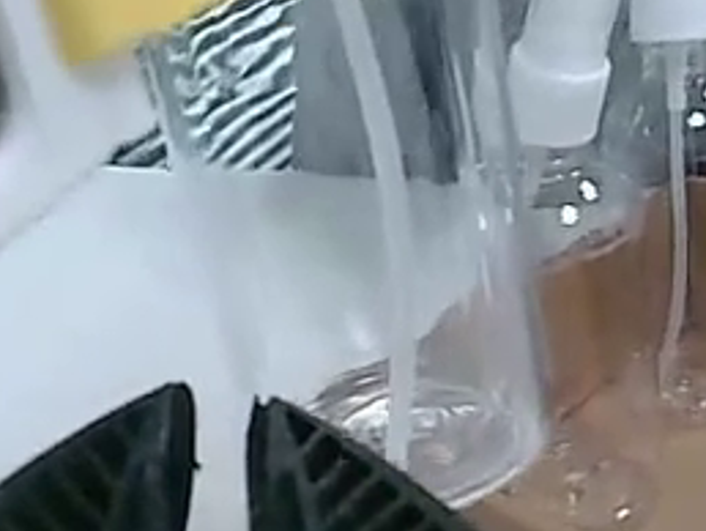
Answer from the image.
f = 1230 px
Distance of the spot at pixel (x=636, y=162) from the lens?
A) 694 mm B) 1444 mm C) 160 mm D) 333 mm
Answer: D
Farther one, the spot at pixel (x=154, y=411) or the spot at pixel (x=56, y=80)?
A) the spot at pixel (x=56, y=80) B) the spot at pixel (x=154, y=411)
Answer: B
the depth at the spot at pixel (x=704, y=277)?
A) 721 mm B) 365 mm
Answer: B
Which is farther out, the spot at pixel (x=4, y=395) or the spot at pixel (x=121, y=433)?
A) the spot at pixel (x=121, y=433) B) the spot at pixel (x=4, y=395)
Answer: B
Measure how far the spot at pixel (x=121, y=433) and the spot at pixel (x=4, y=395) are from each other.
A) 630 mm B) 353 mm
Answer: B
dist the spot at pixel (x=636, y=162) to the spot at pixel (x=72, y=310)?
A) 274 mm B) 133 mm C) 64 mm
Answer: A
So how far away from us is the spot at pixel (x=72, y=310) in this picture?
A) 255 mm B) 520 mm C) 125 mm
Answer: B
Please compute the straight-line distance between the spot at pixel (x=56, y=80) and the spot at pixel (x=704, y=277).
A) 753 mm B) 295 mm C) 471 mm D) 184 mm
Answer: B
